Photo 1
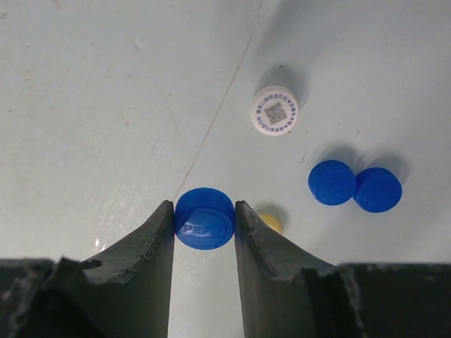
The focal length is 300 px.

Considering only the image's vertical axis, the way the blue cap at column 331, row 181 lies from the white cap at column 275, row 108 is down.
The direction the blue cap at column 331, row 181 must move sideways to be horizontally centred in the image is left.
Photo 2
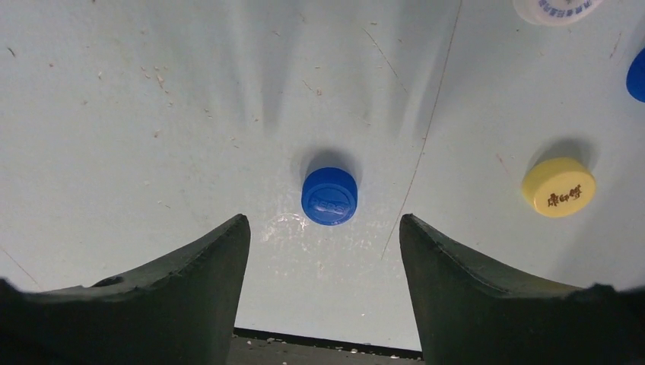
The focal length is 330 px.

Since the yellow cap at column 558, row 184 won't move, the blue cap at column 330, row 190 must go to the right in the image to meet it.
